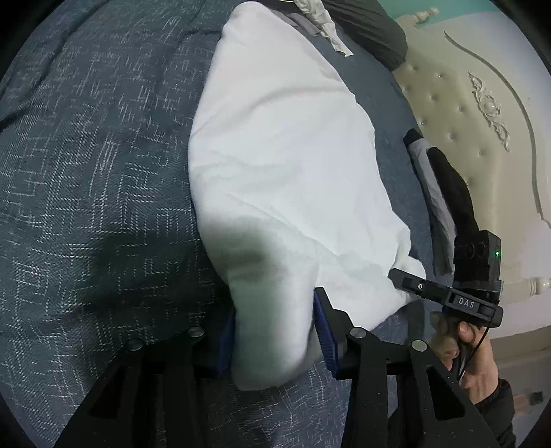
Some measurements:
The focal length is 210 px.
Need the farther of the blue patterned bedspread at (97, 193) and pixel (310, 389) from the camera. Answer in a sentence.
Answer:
Seen from the camera, of the blue patterned bedspread at (97, 193) and pixel (310, 389) the further one is pixel (310, 389).
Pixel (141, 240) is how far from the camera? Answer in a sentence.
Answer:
Pixel (141, 240) has a depth from the camera of 104 millimeters.
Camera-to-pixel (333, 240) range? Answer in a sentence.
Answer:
From where the picture was taken, pixel (333, 240) is about 181 millimeters away.
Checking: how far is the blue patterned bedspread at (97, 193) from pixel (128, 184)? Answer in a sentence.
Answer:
The estimated distance from pixel (128, 184) to the blue patterned bedspread at (97, 193) is 21 millimeters.
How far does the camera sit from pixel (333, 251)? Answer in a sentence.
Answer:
Pixel (333, 251) appears at a camera distance of 178 millimeters.
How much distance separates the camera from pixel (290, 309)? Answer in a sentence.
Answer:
Seen from the camera, pixel (290, 309) lies at a depth of 103 millimeters.
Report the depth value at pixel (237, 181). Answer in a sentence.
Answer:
The distance from the camera to pixel (237, 181) is 143 millimeters.
